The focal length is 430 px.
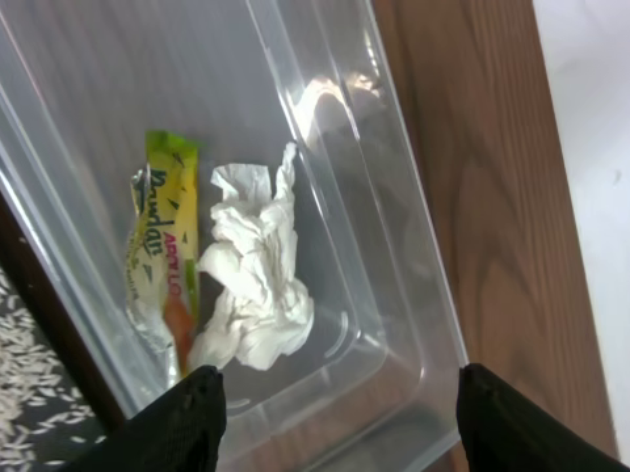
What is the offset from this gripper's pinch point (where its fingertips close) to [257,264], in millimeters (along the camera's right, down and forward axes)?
(-33, -19, 126)

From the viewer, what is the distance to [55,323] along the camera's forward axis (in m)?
0.22

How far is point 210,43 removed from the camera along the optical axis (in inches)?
9.16

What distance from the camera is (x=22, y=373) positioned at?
0.22 metres

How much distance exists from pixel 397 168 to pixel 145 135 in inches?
6.21

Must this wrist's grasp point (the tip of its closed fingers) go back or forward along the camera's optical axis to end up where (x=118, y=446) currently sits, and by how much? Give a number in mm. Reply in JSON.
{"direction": "back", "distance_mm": 32}

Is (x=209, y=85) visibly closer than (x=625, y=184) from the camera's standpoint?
Yes

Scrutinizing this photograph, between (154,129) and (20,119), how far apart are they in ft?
0.19

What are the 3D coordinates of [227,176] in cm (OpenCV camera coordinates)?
(-4.7, -3.2, 23.4)

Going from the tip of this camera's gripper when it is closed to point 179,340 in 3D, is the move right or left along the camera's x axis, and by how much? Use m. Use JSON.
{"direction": "left", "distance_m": 0.068}

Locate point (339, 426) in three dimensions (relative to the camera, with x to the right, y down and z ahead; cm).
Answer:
(1.7, 13.2, 29.3)

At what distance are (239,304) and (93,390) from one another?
89 millimetres

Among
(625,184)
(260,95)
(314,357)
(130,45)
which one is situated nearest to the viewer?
(130,45)

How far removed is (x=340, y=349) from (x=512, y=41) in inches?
10.34

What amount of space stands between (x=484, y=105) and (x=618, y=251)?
169 mm

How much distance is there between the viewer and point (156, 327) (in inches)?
7.60

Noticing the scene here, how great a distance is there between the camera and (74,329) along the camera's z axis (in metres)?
0.22

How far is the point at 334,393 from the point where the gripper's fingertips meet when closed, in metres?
0.21

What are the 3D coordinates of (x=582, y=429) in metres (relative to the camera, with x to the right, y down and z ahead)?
(0.263, 0.191, 0.403)

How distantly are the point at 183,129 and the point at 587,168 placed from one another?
31.1 centimetres

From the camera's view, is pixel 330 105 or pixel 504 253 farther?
pixel 504 253

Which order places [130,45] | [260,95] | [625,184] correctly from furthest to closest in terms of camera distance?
[625,184]
[260,95]
[130,45]

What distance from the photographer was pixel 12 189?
206 mm

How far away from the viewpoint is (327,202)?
0.882 feet

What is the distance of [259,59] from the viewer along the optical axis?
24.3cm

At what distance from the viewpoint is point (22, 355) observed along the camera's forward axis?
21.6cm
